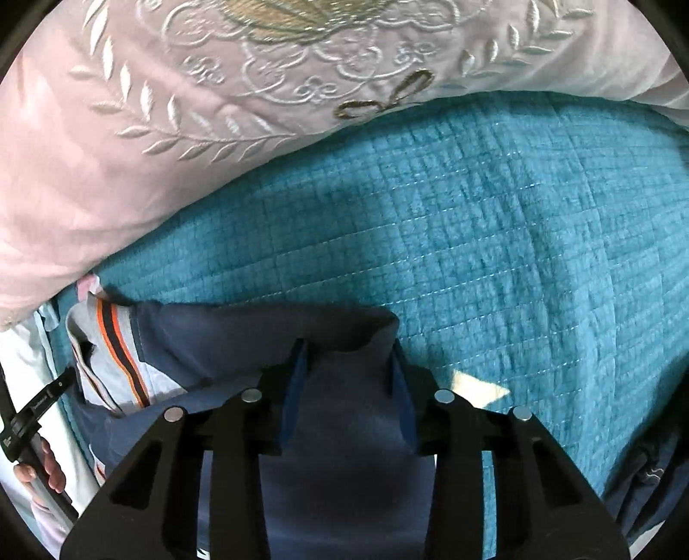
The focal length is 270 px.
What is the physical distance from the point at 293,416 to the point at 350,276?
0.07m

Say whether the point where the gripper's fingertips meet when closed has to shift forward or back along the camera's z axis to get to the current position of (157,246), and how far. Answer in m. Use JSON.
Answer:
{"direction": "forward", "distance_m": 0.026}

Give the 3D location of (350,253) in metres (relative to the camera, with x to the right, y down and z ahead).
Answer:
(0.003, -0.014, 0.128)

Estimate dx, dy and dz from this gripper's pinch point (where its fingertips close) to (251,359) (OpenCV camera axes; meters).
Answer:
(-0.050, 0.004, 0.000)

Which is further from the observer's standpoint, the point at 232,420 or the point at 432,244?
the point at 432,244

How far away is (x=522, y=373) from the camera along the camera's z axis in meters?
0.11

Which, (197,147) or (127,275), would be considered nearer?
(197,147)

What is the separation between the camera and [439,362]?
0.389 ft

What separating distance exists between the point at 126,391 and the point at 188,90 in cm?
21.3

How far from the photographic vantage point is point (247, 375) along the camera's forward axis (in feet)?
0.42

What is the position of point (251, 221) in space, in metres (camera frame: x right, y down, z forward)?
(-0.052, -0.034, 0.139)

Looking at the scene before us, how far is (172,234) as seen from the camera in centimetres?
15.2

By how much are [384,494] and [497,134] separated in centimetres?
19.2

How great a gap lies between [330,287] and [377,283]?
2.2cm

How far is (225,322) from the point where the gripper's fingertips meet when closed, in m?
0.07

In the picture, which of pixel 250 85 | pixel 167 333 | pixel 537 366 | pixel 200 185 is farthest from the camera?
pixel 167 333

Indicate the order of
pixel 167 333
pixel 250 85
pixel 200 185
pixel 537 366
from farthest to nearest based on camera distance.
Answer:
pixel 167 333
pixel 537 366
pixel 200 185
pixel 250 85

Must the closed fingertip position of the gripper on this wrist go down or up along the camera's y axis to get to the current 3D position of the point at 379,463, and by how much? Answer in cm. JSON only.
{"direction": "down", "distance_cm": 4.5}

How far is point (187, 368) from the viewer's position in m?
0.14

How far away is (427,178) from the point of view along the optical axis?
4.77 inches

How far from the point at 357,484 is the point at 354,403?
0.04 meters

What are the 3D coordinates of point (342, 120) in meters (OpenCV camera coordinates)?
(-0.001, -0.052, 0.074)

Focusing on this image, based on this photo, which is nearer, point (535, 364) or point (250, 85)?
point (250, 85)

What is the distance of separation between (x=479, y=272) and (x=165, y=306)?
0.617 ft

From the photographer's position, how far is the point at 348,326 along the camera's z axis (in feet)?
0.40

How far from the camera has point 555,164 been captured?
104mm

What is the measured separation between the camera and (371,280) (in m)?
0.13
